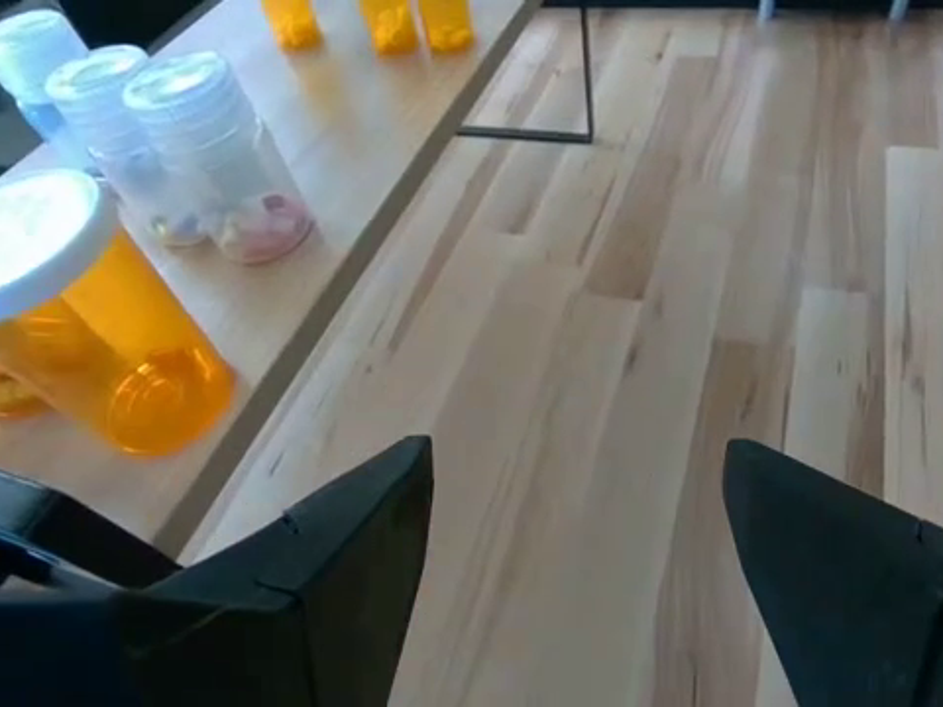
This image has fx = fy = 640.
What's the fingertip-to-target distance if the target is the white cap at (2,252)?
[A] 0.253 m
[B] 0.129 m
B
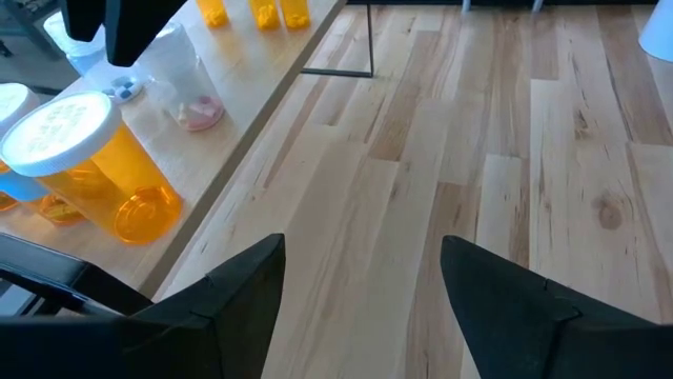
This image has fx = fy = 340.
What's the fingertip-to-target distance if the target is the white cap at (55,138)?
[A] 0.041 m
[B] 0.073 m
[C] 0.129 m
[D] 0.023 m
C
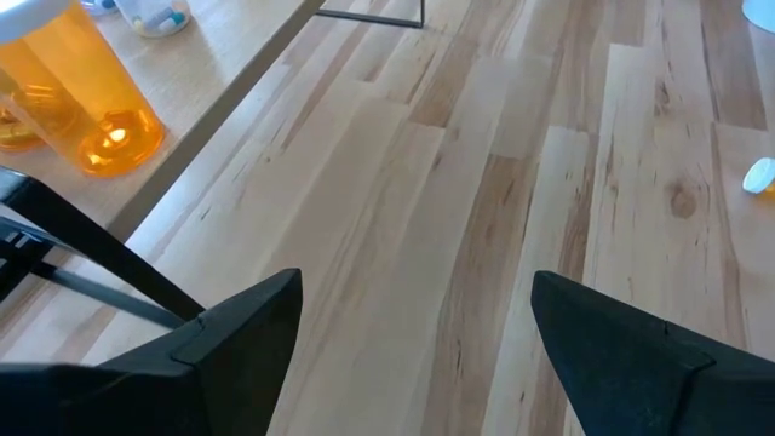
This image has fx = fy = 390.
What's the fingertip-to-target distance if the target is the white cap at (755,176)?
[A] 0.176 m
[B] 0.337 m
B
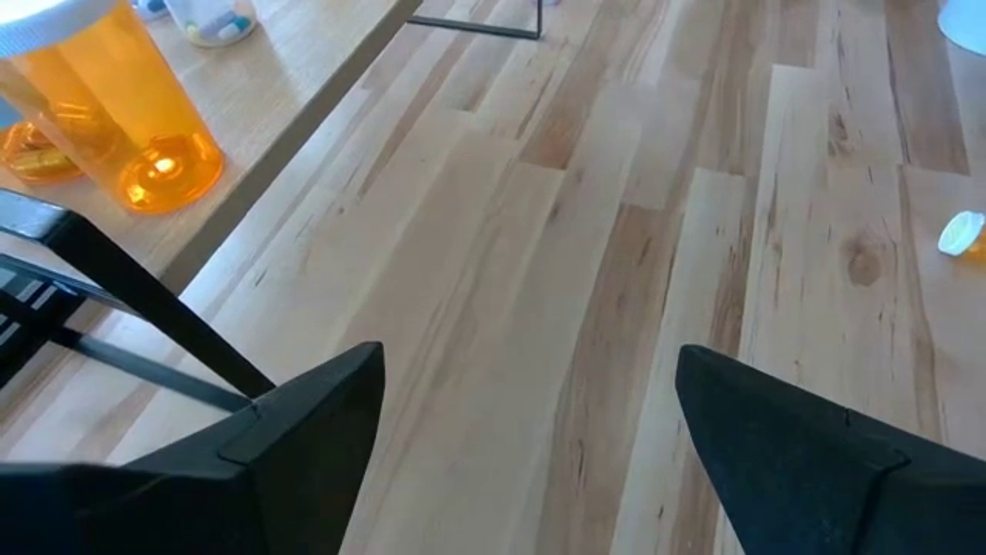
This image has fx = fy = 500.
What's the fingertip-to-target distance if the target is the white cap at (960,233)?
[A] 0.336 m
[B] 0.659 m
A
